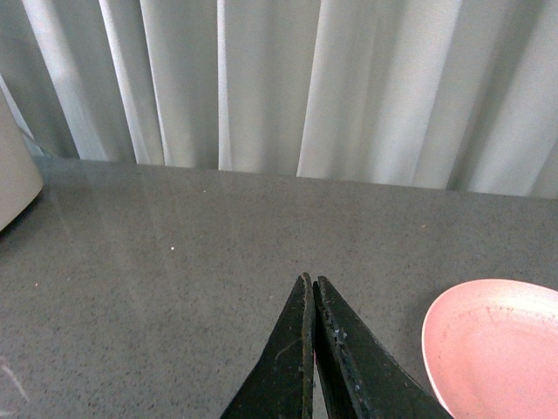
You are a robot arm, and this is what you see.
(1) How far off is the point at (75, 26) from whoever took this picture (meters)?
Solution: 0.55 m.
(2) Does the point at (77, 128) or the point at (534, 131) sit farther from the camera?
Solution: The point at (77, 128).
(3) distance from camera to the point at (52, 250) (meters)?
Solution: 0.48 m.
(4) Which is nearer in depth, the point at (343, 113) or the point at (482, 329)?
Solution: The point at (482, 329).
